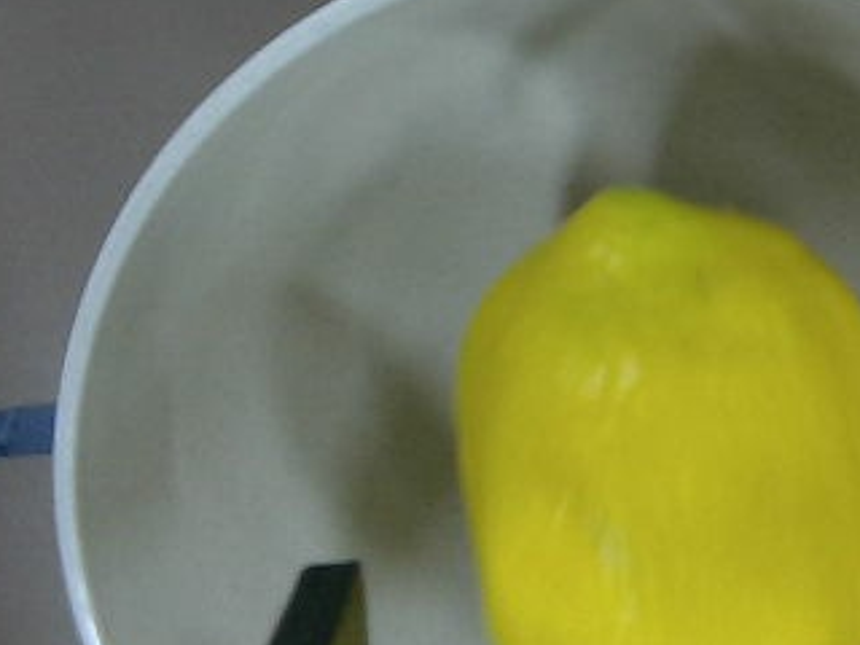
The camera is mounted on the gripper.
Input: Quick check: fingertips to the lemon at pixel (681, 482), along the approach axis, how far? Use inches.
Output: ~0.3 in.
